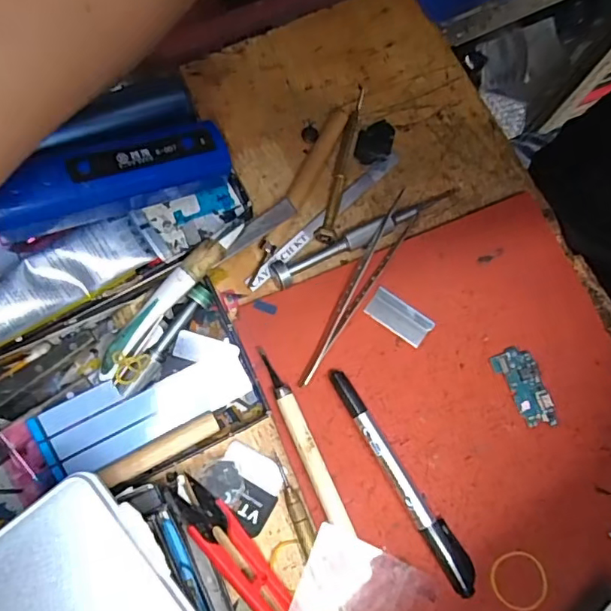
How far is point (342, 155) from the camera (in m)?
0.334
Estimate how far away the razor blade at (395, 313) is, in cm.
31.3
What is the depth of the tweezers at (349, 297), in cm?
31.4
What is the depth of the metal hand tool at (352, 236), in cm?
32.4
